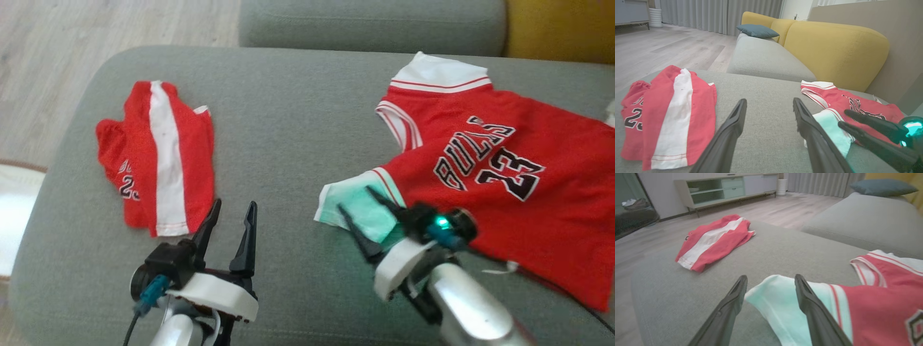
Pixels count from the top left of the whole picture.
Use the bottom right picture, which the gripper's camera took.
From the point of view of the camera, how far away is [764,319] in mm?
170

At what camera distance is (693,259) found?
10.75 inches

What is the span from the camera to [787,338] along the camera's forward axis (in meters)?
0.14

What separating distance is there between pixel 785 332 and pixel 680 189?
92.53 inches

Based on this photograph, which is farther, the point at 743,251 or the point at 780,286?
the point at 743,251

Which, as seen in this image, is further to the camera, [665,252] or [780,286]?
[665,252]

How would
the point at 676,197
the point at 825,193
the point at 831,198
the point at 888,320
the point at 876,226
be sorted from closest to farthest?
the point at 888,320, the point at 876,226, the point at 676,197, the point at 831,198, the point at 825,193

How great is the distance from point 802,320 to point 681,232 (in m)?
1.74

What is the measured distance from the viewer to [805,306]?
8.1cm

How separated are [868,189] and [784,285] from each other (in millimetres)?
1563

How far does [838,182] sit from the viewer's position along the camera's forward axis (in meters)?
2.78

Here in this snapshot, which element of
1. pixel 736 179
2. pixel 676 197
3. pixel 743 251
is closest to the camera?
pixel 743 251

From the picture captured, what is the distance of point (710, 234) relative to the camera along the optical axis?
30.8 cm

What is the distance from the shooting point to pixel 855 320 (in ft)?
0.40

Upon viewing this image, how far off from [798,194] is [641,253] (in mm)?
3553

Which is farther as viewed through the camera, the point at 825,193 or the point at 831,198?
the point at 825,193

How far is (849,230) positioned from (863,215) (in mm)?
183

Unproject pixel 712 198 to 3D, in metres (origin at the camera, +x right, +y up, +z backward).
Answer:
(-0.971, 1.198, -1.981)

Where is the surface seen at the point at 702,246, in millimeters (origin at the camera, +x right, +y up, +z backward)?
(-167, 57, -295)

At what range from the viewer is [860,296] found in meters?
0.13

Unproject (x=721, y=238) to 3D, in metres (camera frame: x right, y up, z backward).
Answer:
(-0.126, 0.083, -0.312)

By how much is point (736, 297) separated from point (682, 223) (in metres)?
2.08

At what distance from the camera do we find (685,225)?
1.57 meters
